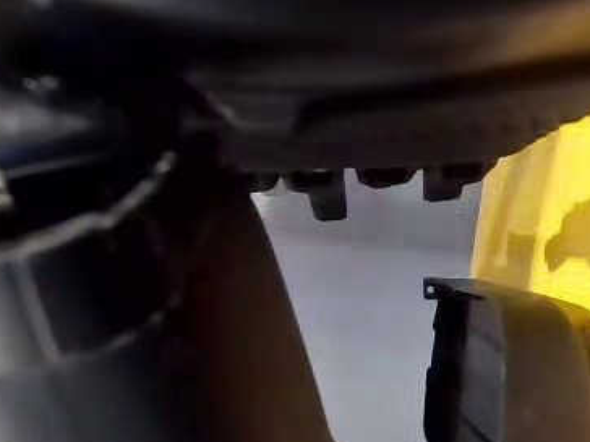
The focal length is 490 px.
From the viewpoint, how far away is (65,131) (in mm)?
58

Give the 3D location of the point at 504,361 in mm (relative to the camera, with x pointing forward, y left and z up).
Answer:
(167, -74, -50)

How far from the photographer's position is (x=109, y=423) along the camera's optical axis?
0.045 metres

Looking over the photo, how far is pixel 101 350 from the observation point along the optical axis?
0.043m

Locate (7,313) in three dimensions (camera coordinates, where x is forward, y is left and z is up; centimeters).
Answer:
(4.2, 2.5, -0.8)

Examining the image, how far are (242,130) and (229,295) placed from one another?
2.4 centimetres

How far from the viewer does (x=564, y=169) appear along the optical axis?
23.1 centimetres

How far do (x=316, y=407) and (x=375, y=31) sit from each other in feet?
0.170

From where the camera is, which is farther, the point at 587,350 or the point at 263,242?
the point at 587,350

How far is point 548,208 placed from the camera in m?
0.242

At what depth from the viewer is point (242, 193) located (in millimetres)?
73

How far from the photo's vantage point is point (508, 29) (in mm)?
56

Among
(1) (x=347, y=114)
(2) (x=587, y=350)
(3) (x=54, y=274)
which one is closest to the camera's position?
(3) (x=54, y=274)

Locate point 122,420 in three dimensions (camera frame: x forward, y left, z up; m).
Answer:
(0.045, 0.016, -0.019)

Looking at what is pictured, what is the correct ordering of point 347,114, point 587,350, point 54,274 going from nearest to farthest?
point 54,274 → point 347,114 → point 587,350

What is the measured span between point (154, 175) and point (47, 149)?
14 millimetres

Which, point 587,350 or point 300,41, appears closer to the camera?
point 300,41

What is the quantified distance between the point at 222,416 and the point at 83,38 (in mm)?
43

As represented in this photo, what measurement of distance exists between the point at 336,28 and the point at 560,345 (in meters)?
0.159

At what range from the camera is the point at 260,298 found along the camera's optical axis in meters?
0.064

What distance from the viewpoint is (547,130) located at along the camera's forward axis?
7.7 centimetres

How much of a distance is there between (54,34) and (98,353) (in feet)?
0.112
